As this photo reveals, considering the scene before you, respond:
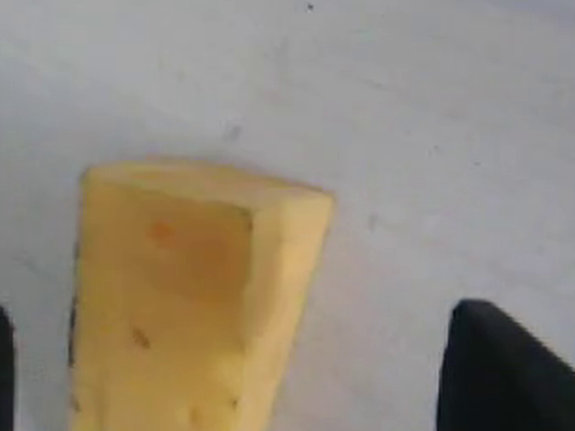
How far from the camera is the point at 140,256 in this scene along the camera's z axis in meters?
0.150

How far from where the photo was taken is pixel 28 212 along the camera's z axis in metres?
0.205

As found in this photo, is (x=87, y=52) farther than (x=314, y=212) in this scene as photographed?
Yes

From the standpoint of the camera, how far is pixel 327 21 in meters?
0.201

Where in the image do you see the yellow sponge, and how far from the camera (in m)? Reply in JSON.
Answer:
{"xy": [188, 345], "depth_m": 0.154}

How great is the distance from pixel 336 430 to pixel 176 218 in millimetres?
58

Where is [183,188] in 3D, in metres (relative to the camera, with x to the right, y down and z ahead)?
(-0.018, -0.004, 0.153)

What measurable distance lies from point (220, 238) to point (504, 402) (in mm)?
56

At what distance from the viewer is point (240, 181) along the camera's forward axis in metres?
0.175

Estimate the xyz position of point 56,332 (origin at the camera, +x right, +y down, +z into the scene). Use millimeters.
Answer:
(-49, 25, 195)

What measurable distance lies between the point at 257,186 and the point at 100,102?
0.056 meters

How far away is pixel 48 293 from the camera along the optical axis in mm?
198

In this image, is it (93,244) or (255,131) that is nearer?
(93,244)

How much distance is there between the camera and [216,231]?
0.469ft

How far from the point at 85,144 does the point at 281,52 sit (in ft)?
0.163

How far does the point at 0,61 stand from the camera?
21.8 centimetres

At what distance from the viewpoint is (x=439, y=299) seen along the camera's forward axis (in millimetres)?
179

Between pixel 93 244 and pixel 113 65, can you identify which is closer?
pixel 93 244
